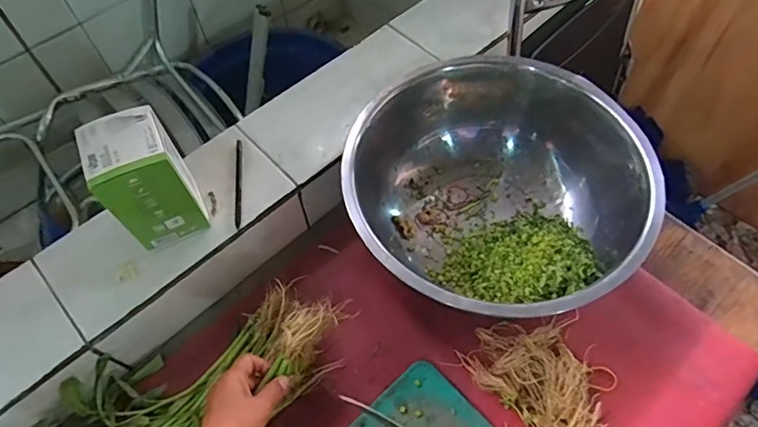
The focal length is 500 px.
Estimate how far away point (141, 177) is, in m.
0.53
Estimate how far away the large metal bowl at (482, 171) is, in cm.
66.0
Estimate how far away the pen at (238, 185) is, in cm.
65.5
